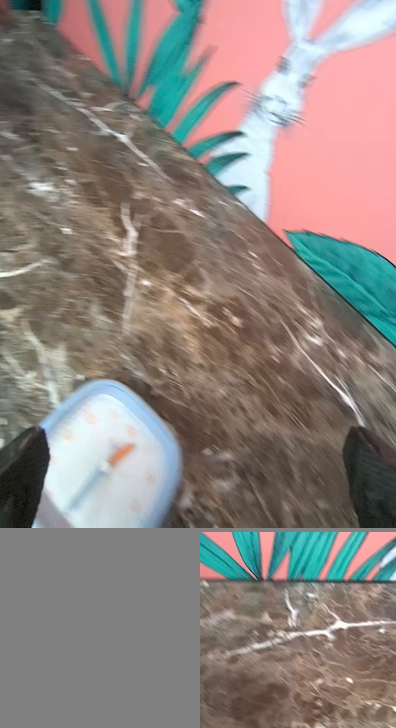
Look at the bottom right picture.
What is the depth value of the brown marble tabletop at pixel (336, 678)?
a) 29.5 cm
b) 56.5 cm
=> a
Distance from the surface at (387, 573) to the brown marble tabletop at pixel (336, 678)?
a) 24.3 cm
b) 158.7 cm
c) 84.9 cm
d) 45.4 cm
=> a
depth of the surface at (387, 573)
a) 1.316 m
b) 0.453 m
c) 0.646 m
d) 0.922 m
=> b
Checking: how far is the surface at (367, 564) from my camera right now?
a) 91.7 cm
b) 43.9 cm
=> b
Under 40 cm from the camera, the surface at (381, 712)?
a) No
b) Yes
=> b
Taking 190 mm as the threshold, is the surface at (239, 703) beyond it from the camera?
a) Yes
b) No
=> a
